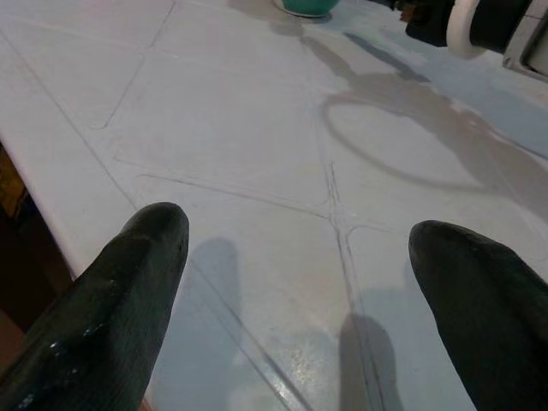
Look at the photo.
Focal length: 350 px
(1) Tell me which of the point at x=203, y=108 and the point at x=354, y=221 is more distant from the lens.
Solution: The point at x=203, y=108
(2) Tell me which of the point at x=494, y=351 and the point at x=230, y=342 is more distant from the lens.
Solution: The point at x=230, y=342
(3) Tell me which of the point at x=300, y=365 and the point at x=225, y=172 is more distant from the lens.
Solution: The point at x=225, y=172
(4) how far between the point at x=354, y=221 and the point at x=225, y=172
No need to be exact. Write numbers in words.
Solution: Six centimetres
(5) Along the viewing direction, how far away is the point at x=38, y=128? No need to be exact. Write numbers in words.
Solution: Sixteen centimetres
(6) how far away is the point at x=494, y=351 from the point at x=203, y=108
No need to be exact. Write numbers in words.
Solution: Eighteen centimetres
